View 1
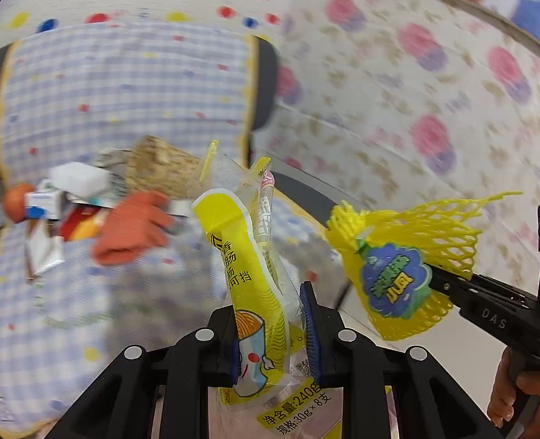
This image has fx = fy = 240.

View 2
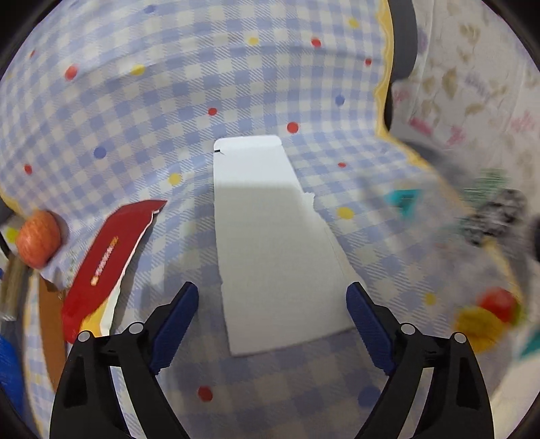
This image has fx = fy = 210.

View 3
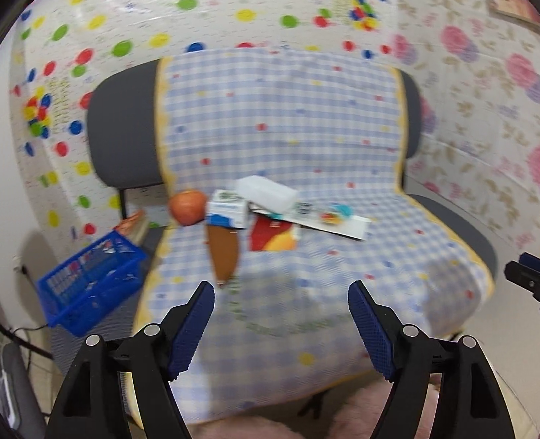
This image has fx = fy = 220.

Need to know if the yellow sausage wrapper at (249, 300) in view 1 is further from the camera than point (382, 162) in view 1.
no

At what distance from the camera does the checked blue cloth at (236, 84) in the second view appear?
16.9 centimetres

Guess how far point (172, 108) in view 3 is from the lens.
37.0 centimetres

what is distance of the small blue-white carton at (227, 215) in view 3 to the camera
36.6 centimetres

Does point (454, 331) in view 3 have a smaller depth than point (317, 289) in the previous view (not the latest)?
no

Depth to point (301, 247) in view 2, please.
14.1 centimetres

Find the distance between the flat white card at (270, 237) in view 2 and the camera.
14.5 centimetres

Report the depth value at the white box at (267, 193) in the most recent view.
37.8 centimetres

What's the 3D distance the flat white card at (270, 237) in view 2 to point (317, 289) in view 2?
4.9 centimetres

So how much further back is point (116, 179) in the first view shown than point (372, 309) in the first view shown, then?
16.7 centimetres

